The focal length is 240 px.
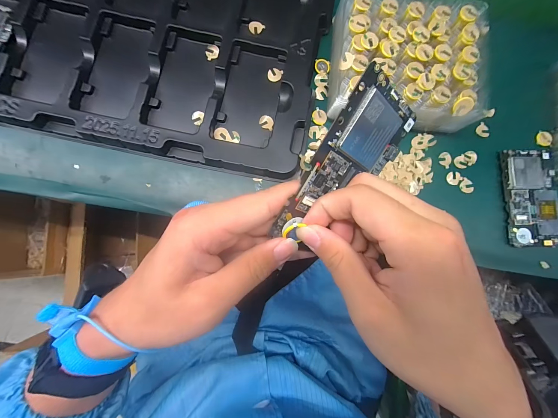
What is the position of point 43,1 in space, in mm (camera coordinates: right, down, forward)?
(-299, -262, 306)

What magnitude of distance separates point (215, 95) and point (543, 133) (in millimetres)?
438

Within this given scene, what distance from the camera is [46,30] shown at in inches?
12.21

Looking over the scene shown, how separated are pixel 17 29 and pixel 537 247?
70.8 cm

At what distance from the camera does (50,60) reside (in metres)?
0.311

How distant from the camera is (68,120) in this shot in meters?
0.281

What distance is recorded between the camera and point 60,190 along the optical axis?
0.292 meters

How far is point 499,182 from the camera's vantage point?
1.048 ft

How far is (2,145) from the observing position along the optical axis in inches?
11.63

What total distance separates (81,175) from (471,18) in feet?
1.636

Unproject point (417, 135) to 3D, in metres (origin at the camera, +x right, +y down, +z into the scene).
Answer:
(0.181, -0.096, 0.319)

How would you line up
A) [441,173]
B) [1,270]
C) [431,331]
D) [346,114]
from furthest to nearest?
[1,270] → [441,173] → [346,114] → [431,331]

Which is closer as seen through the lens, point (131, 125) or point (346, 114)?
point (346, 114)

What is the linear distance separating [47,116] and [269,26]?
29.2 centimetres

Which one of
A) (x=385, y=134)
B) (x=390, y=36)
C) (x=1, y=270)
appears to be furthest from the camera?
(x=1, y=270)

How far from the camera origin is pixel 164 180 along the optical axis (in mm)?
302

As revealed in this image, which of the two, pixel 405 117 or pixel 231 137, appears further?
pixel 231 137

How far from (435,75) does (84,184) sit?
16.93 inches

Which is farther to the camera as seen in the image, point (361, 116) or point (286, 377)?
point (286, 377)

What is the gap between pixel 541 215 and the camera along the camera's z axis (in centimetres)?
31.1

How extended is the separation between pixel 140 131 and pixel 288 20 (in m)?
0.238

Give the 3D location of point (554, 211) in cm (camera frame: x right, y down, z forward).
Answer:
(35.0, 0.3, 30.9)

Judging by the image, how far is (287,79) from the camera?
0.303m
